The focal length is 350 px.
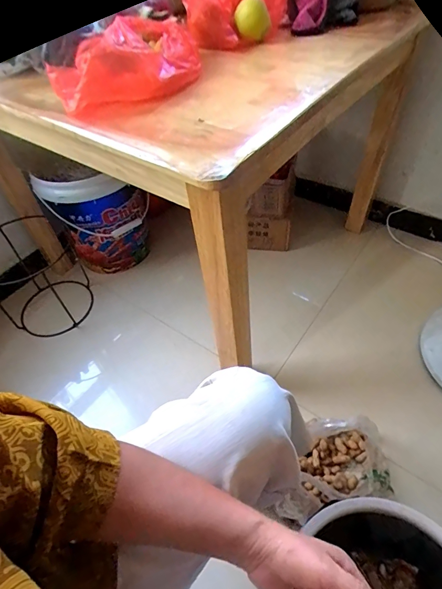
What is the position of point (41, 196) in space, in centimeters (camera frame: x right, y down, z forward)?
(-51.3, -27.9, 100.2)

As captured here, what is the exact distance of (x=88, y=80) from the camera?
505mm

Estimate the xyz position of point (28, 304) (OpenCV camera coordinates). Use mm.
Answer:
(-653, 35, 1189)

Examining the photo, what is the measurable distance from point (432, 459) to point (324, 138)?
1.114 meters

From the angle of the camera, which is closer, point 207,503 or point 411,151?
point 207,503

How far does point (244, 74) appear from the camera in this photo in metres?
0.636

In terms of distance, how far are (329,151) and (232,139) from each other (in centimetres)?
107.6

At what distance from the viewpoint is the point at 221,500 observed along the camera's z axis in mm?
339

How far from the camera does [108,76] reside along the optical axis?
1.719ft

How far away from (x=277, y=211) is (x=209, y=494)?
1001mm

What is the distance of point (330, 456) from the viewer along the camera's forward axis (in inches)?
30.43

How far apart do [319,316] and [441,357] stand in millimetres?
325

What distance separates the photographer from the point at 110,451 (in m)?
0.323

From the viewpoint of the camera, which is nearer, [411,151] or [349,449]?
[349,449]

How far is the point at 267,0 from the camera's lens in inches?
27.40

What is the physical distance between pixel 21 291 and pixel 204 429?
1.004 m

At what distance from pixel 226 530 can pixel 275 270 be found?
94.8 cm

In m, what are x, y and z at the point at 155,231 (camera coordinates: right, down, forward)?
(-0.233, -0.223, 1.239)

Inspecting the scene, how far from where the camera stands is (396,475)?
29.12 inches

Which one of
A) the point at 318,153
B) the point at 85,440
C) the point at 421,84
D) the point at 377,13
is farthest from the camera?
the point at 318,153

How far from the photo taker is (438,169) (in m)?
1.125

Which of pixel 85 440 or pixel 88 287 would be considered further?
pixel 88 287

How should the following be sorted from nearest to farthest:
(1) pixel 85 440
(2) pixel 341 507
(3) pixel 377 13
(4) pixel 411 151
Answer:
(1) pixel 85 440, (2) pixel 341 507, (3) pixel 377 13, (4) pixel 411 151
